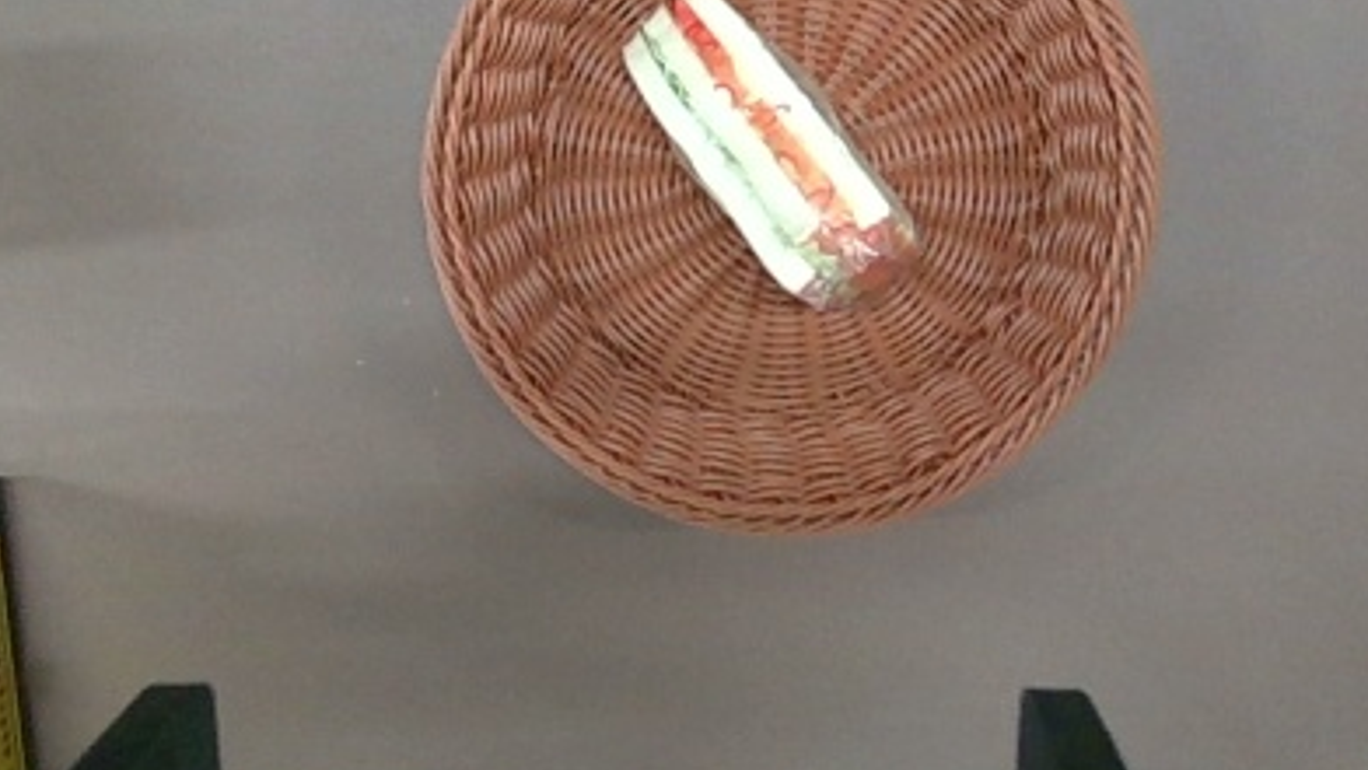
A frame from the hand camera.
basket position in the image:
(526, 239)
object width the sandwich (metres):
0.051
